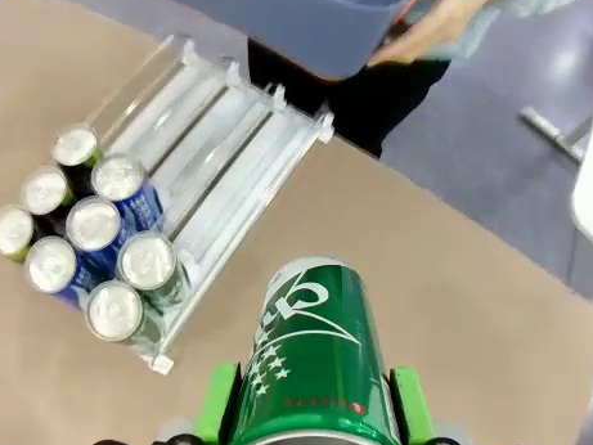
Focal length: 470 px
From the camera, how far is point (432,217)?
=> 60.0 centimeters
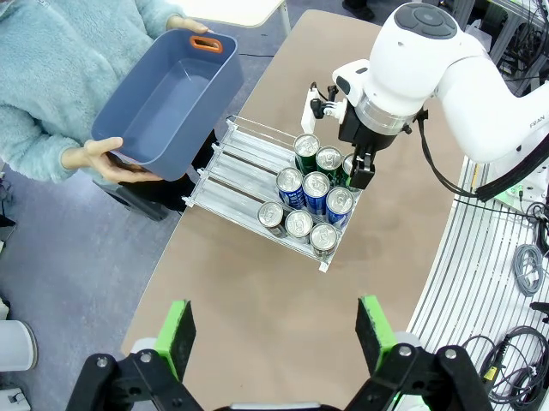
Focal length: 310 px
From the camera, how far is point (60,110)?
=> 49.3 centimeters
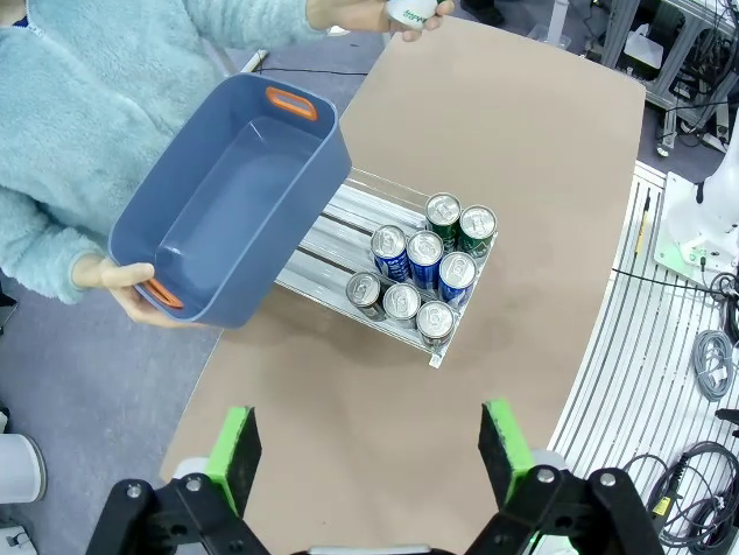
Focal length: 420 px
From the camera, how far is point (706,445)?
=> 63.5 centimeters
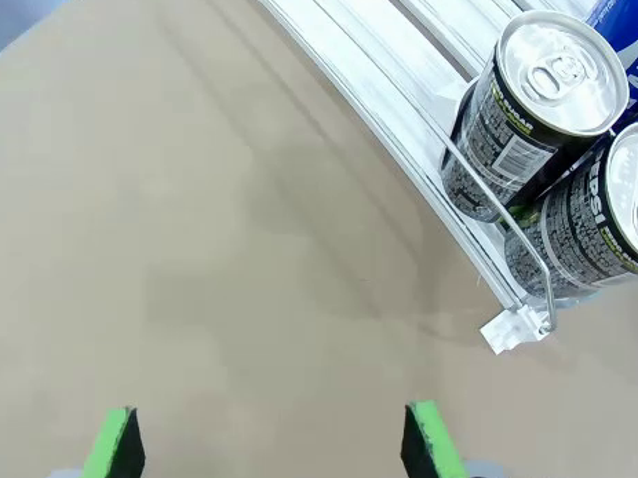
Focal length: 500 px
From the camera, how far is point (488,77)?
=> 16.6 centimeters
